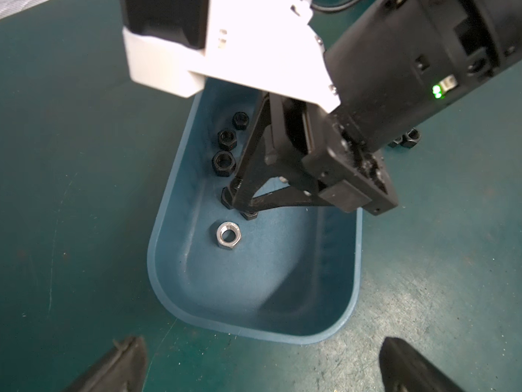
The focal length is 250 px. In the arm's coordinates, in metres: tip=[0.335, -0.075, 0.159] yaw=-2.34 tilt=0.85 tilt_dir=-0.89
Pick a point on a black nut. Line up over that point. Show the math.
Black nut: pixel (223, 159)
Where the gripper would land: (247, 335)
Error right in the picture ≈ -0.024 m
Error up in the picture ≈ 0.160 m
Picture right, in the arm's axes = (cos(yaw), sin(yaw)) = (cos(-2.34), sin(-2.34)) = (-0.696, -0.718)
Picture up, in the arm's axes = (-sin(yaw), cos(yaw)) = (0.718, -0.696)
Move = error right × picture right + error up × picture up = -0.024 × (-0.696, -0.718) + 0.160 × (0.718, -0.696) = (0.132, -0.094) m
Goal = tip + move = (0.335, -0.075) + (0.132, -0.094) = (0.467, -0.169) m
Distance to move = √(0.132² + (-0.094)²) = 0.162 m
Lined up to begin with (within 0.02 m)? 0.162 ≥ 0.02, so no
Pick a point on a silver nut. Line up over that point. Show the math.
Silver nut: pixel (228, 227)
Where the gripper would land: (247, 335)
Error right in the picture ≈ -0.016 m
Error up in the picture ≈ 0.089 m
Picture right, in the arm's axes = (cos(yaw), sin(yaw)) = (cos(-2.34), sin(-2.34)) = (-0.696, -0.718)
Picture up, in the arm's axes = (-sin(yaw), cos(yaw)) = (0.718, -0.696)
Move = error right × picture right + error up × picture up = -0.016 × (-0.696, -0.718) + 0.089 × (0.718, -0.696) = (0.075, -0.050) m
Goal = tip + move = (0.335, -0.075) + (0.075, -0.050) = (0.410, -0.125) m
Distance to move = √(0.075² + (-0.050)²) = 0.090 m
Lined up to begin with (within 0.02 m)? 0.090 ≥ 0.02, so no
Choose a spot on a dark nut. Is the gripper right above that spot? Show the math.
Dark nut: pixel (238, 124)
Where the gripper would land: (247, 335)
Error right in the picture ≈ -0.009 m
Error up in the picture ≈ 0.204 m
Picture right, in the arm's axes = (cos(yaw), sin(yaw)) = (cos(-2.34), sin(-2.34)) = (-0.696, -0.718)
Picture up, in the arm's axes = (-sin(yaw), cos(yaw)) = (0.718, -0.696)
Move = error right × picture right + error up × picture up = -0.009 × (-0.696, -0.718) + 0.204 × (0.718, -0.696) = (0.153, -0.136) m
Goal = tip + move = (0.335, -0.075) + (0.153, -0.136) = (0.488, -0.211) m
Distance to move = √(0.153² + (-0.136)²) = 0.205 m
Lined up (within 0.02 m)? 0.205 ≥ 0.02, so no
